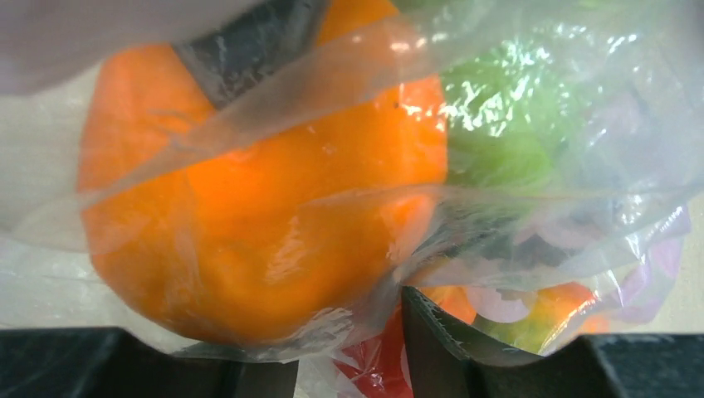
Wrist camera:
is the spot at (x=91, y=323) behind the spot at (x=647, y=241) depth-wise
Nope.
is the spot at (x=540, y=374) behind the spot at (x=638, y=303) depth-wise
Nope.
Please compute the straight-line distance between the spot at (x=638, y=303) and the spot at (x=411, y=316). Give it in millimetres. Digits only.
255
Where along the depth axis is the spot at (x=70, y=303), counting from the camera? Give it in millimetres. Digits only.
163
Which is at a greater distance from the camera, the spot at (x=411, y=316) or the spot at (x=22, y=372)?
spot at (x=411, y=316)
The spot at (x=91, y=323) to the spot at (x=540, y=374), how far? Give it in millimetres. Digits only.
196
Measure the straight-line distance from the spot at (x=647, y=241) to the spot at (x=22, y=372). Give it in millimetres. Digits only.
344
